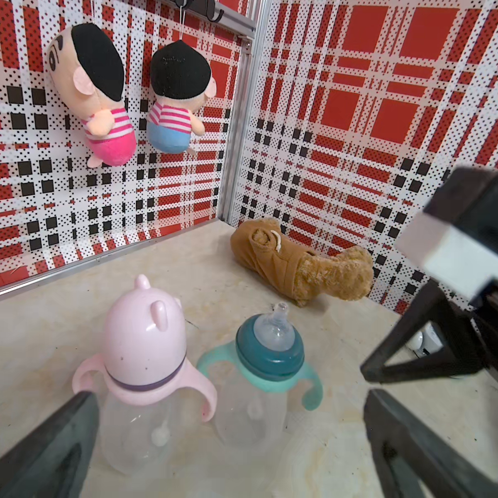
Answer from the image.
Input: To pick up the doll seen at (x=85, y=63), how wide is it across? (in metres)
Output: 0.082 metres.
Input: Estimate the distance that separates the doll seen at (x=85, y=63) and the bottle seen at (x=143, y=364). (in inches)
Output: 14.0 inches.
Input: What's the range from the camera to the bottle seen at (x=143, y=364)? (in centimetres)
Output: 20.7 centimetres.
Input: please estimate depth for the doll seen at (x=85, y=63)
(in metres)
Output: 0.355 metres.
